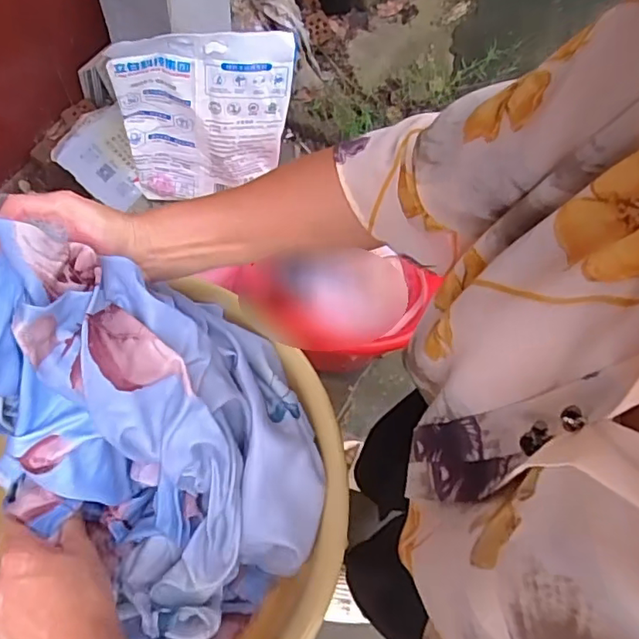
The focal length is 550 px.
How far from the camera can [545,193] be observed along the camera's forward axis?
11.84 inches

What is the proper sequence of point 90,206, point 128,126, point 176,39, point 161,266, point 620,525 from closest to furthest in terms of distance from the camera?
point 620,525, point 90,206, point 161,266, point 176,39, point 128,126

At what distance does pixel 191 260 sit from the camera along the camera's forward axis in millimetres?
412

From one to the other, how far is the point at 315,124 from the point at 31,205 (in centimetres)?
166.9

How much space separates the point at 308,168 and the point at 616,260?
0.756ft

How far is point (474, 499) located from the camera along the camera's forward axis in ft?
1.228

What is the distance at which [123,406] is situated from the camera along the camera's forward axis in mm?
354

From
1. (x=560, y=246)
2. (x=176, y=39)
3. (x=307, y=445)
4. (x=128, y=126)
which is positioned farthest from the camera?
(x=128, y=126)

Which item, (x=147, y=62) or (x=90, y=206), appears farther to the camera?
(x=147, y=62)

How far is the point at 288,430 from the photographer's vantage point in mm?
472

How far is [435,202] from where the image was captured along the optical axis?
1.298 ft

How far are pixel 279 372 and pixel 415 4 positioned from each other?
245.3 cm

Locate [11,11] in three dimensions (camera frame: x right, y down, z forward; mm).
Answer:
(-895, -896, 1364)

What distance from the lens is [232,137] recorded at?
1037 mm

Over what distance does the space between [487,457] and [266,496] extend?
0.582 feet

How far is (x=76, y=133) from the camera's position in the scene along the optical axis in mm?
1636

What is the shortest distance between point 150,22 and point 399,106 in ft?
3.253

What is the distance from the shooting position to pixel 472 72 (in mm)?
2138

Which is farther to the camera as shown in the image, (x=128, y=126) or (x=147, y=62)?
(x=128, y=126)

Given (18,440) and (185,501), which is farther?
(185,501)

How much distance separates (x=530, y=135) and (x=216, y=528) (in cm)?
35.8

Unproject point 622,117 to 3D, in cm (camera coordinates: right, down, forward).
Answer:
(12.8, -8.9, 25.1)

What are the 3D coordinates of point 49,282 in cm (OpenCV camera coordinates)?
(-17.2, -2.3, 32.5)
